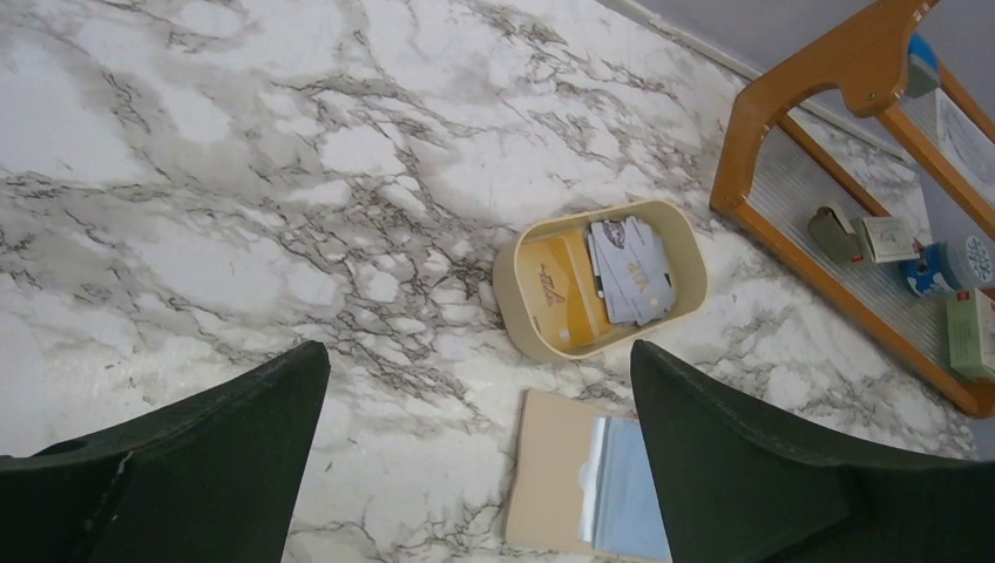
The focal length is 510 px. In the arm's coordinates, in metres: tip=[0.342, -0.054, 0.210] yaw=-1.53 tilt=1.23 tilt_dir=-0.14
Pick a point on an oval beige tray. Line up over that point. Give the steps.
Oval beige tray: at (664, 217)
Going straight down, the gripper lands at: (343, 406)
Error right in the picture ≈ 0.254 m
Error up in the picture ≈ 0.170 m
Picture right, in the arm's axes = (cos(yaw), sin(yaw)) = (cos(-1.53), sin(-1.53)) = (0.041, -0.999)
Picture up, in the arm's axes = (-sin(yaw), cos(yaw)) = (0.999, 0.041)
Move = error right × picture right + error up × picture up = 0.254 × (0.041, -0.999) + 0.170 × (0.999, 0.041) = (0.180, -0.247) m
Goal = tip + move = (0.342, -0.054) + (0.180, -0.247) = (0.522, -0.301) m
Length of the move = √(0.180² + (-0.247)²) = 0.306 m
Lined up to begin with (within 0.02 m)? 0.306 ≥ 0.02, so no
